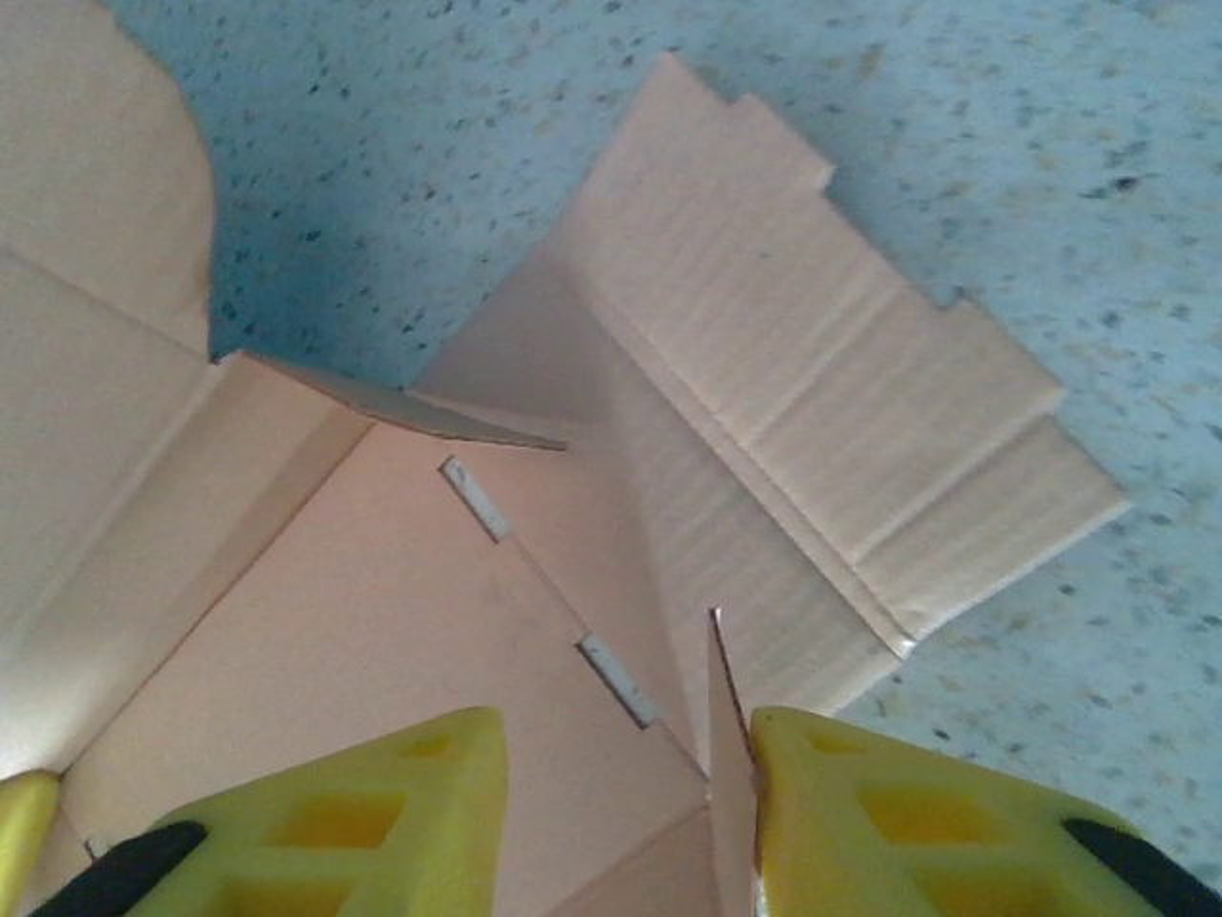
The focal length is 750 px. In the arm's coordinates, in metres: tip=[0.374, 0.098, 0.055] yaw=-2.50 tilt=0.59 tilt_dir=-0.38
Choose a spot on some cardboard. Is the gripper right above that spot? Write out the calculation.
Cardboard: at (707, 409)
Spot straight below the gripper: (703, 666)
Gap right in the image ≈ 0.002 m
Gap up in the image ≈ 0.046 m
Image right, in the arm's axes = (cos(yaw), sin(yaw)) = (cos(-2.50), sin(-2.50)) = (-0.801, -0.598)
Image up, in the arm's axes = (-sin(yaw), cos(yaw)) = (0.598, -0.801)
Move = gap right × image right + gap up × image up = 0.002 × (-0.801, -0.598) + 0.046 × (0.598, -0.801) = (0.026, -0.038) m
Target = tip + move = (0.374, 0.098) + (0.026, -0.038) = (0.400, 0.060) m
Length of the move = √(0.026² + (-0.038)²) = 0.046 m
Lined up (within 0.02 m)? 0.046 ≥ 0.02, so no
